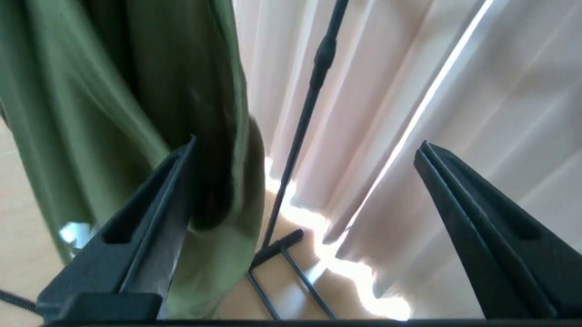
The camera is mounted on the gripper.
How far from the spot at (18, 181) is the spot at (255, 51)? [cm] 107.4
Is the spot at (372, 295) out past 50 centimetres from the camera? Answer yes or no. Yes
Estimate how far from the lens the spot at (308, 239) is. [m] 1.065
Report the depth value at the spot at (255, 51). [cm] 86.0
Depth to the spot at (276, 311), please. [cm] 89.9
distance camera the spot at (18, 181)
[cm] 113.4
